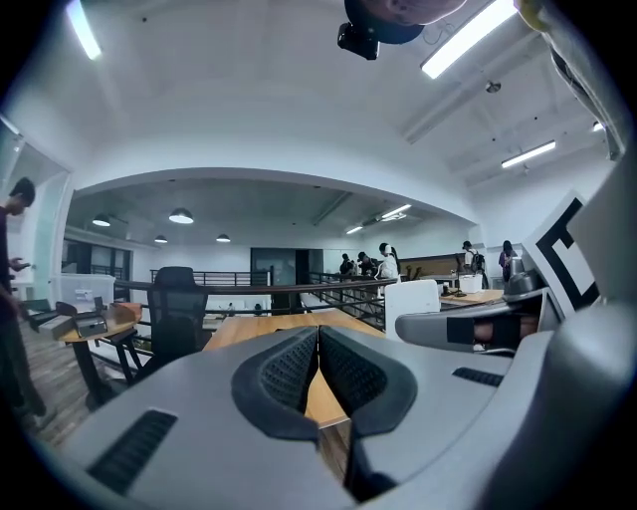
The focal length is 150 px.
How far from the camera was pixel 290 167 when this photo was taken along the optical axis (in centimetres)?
155.4

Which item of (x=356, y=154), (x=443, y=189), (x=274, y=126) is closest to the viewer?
(x=274, y=126)

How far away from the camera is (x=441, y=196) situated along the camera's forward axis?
8.349 ft

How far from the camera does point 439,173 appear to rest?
272.2cm

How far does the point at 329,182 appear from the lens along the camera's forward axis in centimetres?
178.5

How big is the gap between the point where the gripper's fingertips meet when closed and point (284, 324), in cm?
113.0

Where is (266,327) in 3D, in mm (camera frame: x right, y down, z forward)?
(-387, 550, 1006)

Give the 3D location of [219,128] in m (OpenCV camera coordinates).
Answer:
(-1.218, -1.516, 1.326)

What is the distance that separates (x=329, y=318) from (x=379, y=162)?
2.319 m

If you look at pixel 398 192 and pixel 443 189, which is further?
pixel 443 189

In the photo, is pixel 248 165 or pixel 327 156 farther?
pixel 327 156

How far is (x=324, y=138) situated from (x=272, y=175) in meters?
0.964

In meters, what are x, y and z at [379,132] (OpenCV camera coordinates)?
(1.105, -2.179, 2.201)

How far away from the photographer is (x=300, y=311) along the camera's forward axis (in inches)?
57.87

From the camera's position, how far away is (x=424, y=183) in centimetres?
240.0

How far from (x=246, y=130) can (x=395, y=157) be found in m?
2.399

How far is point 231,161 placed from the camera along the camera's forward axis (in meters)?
1.340

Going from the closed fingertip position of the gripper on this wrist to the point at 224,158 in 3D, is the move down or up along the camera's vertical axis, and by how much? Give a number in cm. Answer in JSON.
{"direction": "up", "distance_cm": 107.2}

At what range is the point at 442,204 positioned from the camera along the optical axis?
2.496m

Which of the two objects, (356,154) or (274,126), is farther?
(356,154)

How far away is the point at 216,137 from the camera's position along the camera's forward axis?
1.307 metres

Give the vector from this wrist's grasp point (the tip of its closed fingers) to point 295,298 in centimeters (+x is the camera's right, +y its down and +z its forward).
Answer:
(-24.5, 40.2, 133.4)

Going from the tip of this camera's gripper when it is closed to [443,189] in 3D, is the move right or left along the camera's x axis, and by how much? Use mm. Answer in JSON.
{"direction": "right", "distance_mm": 2765}

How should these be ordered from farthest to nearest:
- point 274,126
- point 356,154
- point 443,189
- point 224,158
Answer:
1. point 443,189
2. point 356,154
3. point 274,126
4. point 224,158

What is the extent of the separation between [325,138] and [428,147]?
8.661 feet

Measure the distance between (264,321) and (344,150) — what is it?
7.505 feet

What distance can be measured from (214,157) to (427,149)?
4124 mm
